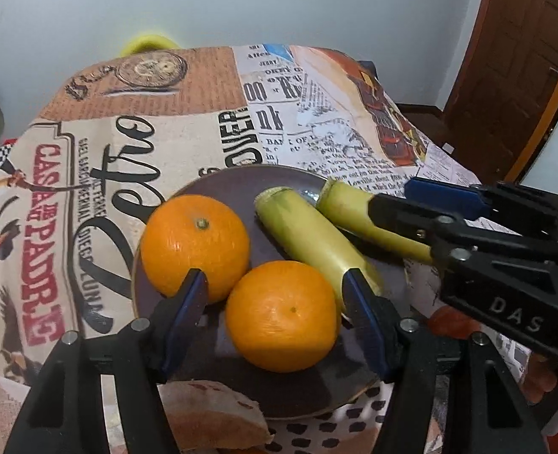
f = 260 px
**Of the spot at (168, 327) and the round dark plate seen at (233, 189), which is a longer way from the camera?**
The round dark plate seen at (233, 189)

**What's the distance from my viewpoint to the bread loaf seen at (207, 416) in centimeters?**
9.4 cm

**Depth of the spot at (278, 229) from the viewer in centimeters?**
17.6 cm

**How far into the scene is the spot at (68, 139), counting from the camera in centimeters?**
24.1 cm

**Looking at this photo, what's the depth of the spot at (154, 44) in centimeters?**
81.5 cm

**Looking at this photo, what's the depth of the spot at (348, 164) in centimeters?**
26.6 cm

